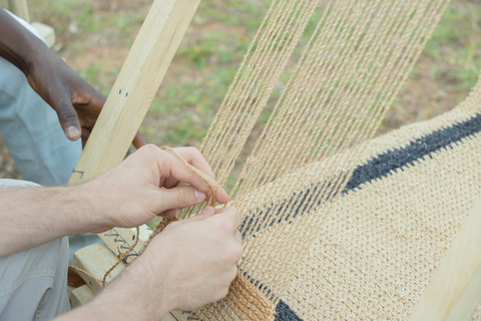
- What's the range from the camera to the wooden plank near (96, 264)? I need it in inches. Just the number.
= 40.5
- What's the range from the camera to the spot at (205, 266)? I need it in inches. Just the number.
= 32.0
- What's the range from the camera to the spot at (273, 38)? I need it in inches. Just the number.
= 38.2
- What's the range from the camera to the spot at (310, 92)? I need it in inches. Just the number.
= 36.4
